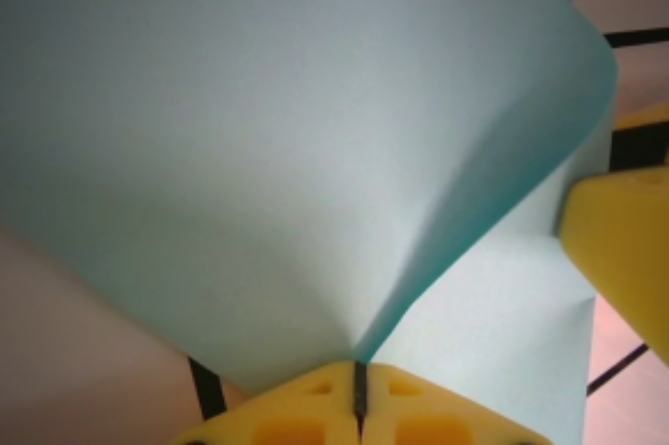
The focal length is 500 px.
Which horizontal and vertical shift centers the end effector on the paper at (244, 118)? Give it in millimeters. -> 19 left, 51 up
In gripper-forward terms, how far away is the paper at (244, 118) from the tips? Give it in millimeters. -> 6
